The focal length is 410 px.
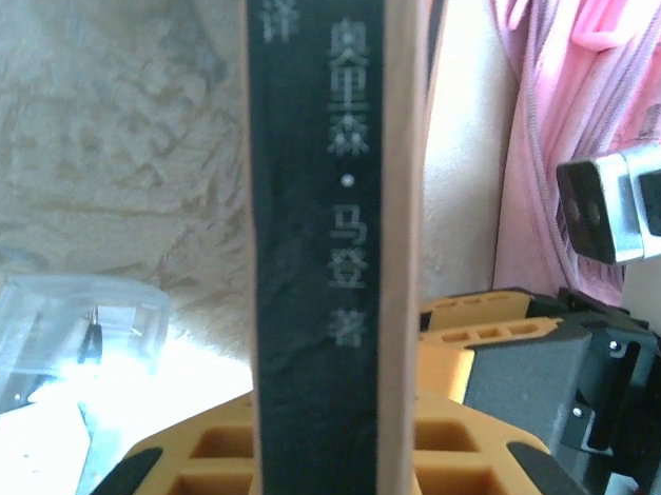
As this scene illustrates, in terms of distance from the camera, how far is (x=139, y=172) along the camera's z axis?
0.394 ft

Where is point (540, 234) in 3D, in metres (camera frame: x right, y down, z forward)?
(0.106, -0.007, 0.207)

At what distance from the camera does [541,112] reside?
196 mm

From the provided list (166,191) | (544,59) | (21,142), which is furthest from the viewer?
(544,59)

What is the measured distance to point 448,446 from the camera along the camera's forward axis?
0.072m

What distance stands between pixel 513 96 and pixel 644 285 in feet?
0.368

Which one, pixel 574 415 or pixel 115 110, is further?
pixel 574 415

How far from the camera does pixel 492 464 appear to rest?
5.8 cm

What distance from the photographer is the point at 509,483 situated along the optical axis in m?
0.054

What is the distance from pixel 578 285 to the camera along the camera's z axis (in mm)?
204

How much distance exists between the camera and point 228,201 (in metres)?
0.138

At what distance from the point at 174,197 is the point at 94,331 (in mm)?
47

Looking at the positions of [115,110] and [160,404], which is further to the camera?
[160,404]

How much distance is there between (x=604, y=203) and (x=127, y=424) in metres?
0.185

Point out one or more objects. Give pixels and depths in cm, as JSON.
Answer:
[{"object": "book", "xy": [314, 260], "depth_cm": 4.8}, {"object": "pink bag fabric", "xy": [562, 113], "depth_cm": 19.8}]

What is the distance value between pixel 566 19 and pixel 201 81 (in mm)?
170

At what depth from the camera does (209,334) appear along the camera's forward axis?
146mm

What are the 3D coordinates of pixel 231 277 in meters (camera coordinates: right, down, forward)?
(-0.035, 0.011, 0.146)
